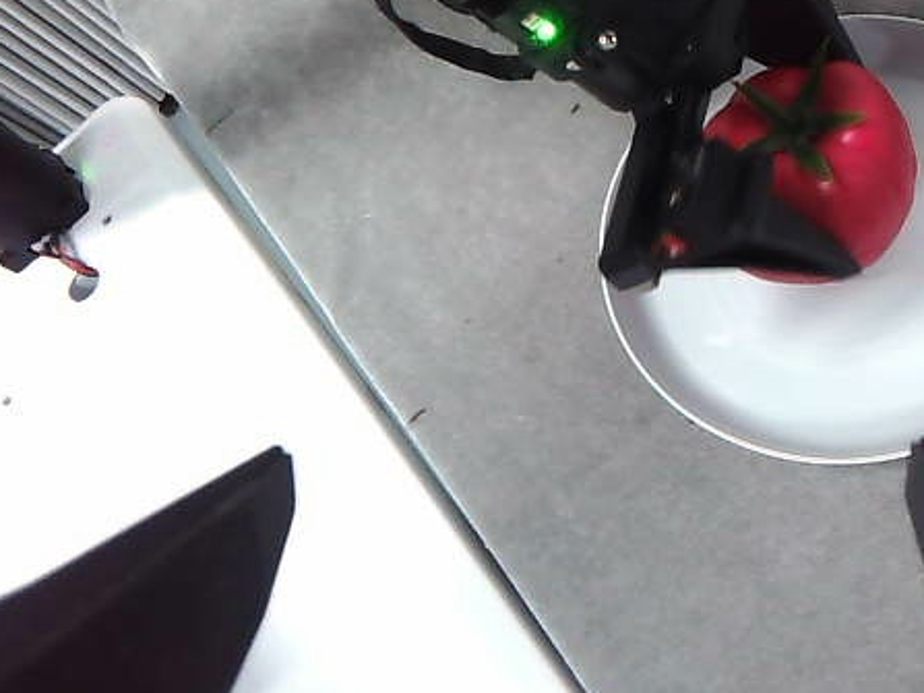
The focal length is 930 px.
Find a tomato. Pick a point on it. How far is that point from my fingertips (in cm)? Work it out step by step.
Where the fingertips would meet: at (608, 471), depth ≈ 12.3 cm
Tomato: at (829, 125), depth ≈ 30.0 cm
Ahead = object depth - fingertip depth = 30.0 - 12.3 = 17.7 cm
Right of the fingertips ≈ 7.2 cm
Down from the fingertips ≈ -6.9 cm
Distance = √(ahead² + right² + down²) = √(17.7² + 7.2² + (-6.9)²) = 20.3 cm
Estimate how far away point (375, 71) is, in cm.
49.6
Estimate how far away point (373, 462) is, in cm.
40.6
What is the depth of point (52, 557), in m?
0.44
